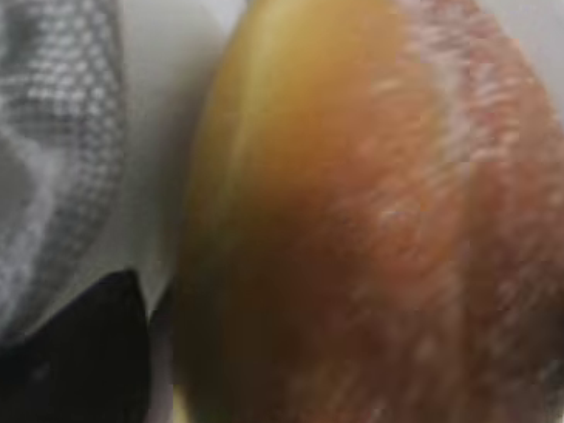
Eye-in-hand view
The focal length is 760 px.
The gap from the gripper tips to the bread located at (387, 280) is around 3 centimetres.
